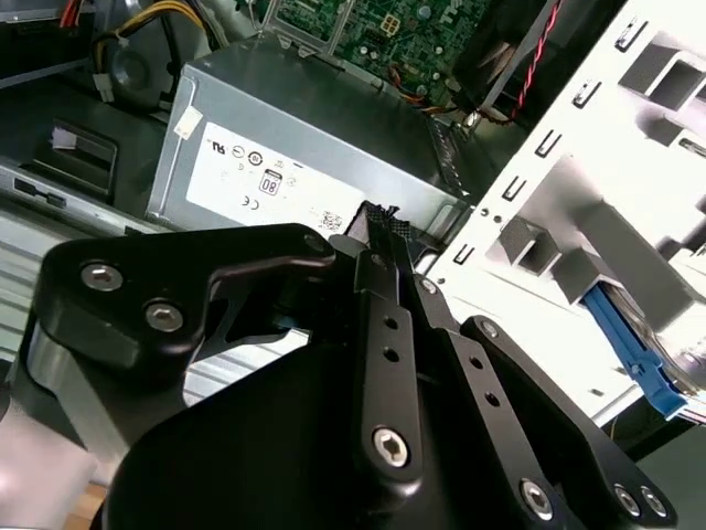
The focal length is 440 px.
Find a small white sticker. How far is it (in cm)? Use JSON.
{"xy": [188, 124], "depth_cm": 19.4}
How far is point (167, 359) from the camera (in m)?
0.07
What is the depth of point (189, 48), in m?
0.32
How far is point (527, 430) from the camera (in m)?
0.10
